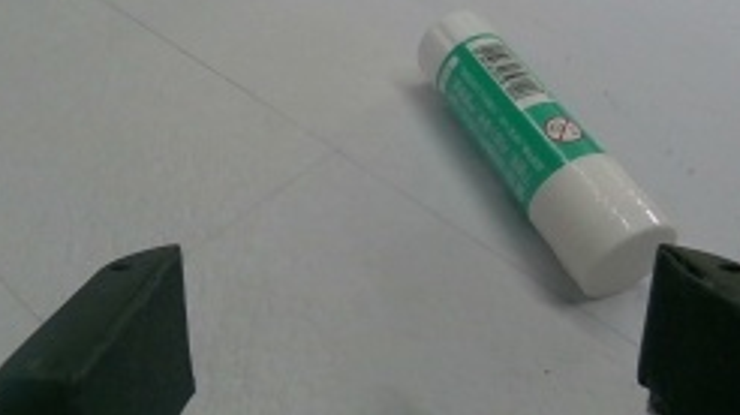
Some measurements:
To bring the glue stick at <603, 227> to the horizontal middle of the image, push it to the left.
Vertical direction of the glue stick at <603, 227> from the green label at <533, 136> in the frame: down
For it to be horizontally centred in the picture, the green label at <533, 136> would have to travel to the left.
